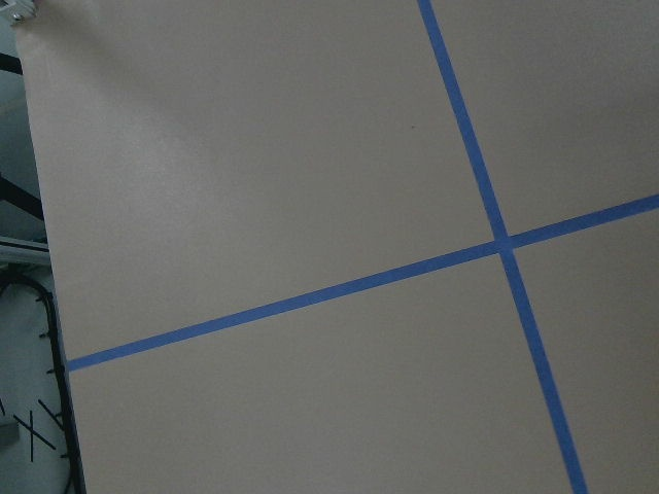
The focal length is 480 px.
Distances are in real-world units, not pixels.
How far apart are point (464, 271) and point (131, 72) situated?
36.4 cm

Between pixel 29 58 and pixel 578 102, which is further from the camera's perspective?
pixel 29 58

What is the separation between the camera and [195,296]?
0.421 metres

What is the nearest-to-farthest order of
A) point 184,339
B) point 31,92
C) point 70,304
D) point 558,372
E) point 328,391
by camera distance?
point 558,372
point 328,391
point 184,339
point 70,304
point 31,92

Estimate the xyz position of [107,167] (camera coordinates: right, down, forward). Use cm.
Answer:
(-21.2, -7.9, 45.7)

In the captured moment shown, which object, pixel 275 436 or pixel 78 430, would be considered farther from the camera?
pixel 78 430

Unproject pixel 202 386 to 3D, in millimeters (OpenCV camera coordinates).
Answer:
(-109, 117, 409)

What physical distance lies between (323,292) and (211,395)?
0.429 feet

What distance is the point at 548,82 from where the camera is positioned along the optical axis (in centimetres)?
37.3

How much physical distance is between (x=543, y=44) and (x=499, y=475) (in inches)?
13.06

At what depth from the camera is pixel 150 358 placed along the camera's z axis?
42.3 centimetres

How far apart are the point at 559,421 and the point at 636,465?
5.6cm

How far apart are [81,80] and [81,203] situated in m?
0.125

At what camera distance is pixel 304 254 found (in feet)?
1.319

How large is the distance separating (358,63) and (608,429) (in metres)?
0.343

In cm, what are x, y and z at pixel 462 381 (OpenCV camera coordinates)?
(10.0, 9.9, 36.2)

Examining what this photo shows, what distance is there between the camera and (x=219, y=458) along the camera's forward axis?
0.399 metres

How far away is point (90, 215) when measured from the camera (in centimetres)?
45.5

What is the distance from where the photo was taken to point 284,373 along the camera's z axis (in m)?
0.395

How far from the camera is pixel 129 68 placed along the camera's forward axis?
0.465m

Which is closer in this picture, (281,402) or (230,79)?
(281,402)

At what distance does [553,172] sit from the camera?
1.195ft

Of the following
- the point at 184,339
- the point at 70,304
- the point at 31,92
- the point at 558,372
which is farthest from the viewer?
the point at 31,92
